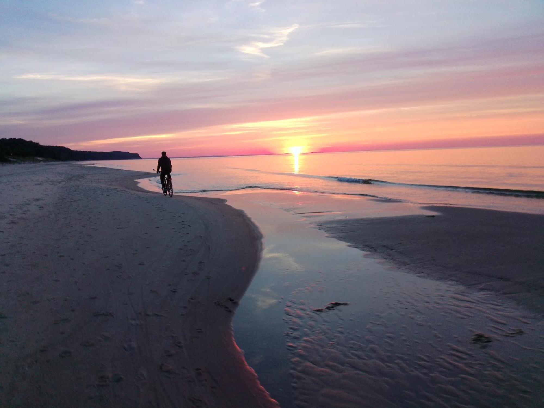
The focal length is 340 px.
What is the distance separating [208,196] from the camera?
2434cm

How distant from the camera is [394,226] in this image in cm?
1226

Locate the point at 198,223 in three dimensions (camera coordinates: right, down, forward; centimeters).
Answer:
(-267, 73, 1250)

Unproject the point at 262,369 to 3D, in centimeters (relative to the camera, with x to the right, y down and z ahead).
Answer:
(-12, 208, 430)

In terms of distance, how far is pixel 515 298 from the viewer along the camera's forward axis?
6086 millimetres

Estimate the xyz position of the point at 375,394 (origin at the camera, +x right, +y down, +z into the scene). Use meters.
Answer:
(1.15, 2.11, 3.78)

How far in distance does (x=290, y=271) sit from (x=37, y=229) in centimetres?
755

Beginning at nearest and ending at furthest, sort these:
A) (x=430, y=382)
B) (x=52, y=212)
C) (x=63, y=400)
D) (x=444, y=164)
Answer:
1. (x=63, y=400)
2. (x=430, y=382)
3. (x=52, y=212)
4. (x=444, y=164)

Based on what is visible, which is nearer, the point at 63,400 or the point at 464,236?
the point at 63,400

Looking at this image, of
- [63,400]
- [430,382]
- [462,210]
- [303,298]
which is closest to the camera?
[63,400]

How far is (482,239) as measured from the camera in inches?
395

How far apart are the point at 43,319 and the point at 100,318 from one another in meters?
0.74

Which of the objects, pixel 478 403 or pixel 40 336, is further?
pixel 40 336

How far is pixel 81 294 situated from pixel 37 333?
134cm

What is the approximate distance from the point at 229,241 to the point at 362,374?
6.94 metres

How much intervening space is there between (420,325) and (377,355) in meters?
1.21

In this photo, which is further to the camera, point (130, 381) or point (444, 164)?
point (444, 164)

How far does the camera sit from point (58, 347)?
4172 mm

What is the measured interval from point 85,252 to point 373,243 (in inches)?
305

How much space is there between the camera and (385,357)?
4.48 m

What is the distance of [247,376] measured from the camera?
4094 mm

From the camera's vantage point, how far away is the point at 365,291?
667cm

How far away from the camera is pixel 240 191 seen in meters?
27.3
